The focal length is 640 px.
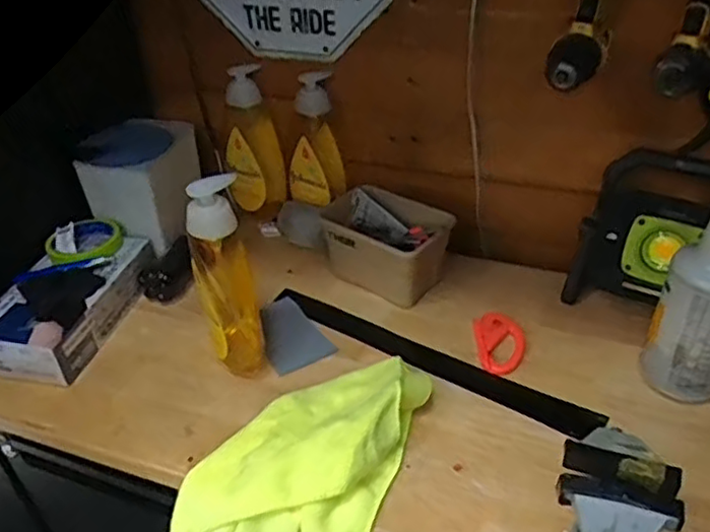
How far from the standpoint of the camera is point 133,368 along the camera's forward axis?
75.9 cm

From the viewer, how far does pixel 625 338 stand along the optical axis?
75.9 centimetres

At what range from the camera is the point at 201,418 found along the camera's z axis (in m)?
0.695

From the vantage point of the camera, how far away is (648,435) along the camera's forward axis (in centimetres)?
65.3

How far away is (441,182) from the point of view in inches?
36.60

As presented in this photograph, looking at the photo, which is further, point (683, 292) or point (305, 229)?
point (305, 229)

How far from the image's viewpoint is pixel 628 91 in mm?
669

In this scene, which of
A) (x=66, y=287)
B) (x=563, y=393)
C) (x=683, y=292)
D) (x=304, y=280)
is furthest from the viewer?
(x=304, y=280)

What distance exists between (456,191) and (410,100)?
0.149m

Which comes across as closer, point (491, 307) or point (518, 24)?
point (518, 24)

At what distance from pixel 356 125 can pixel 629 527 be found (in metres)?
0.665

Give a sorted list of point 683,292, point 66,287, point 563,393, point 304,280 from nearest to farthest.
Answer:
point 683,292
point 563,393
point 66,287
point 304,280

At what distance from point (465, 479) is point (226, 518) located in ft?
0.757

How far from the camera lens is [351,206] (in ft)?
2.930

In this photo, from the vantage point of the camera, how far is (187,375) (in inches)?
29.56

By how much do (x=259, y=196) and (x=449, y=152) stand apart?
297mm

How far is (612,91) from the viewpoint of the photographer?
68.8 cm

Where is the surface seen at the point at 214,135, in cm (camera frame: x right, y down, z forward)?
(-22.3, -20.8, 101.4)

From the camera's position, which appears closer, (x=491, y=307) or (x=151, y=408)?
(x=151, y=408)

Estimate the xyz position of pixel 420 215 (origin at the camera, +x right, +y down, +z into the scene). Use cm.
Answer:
(8.5, -6.6, 83.8)

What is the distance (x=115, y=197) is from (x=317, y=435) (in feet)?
1.509

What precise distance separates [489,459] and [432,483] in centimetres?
6.5

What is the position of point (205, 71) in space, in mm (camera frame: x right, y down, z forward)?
(-226, -294, 964)
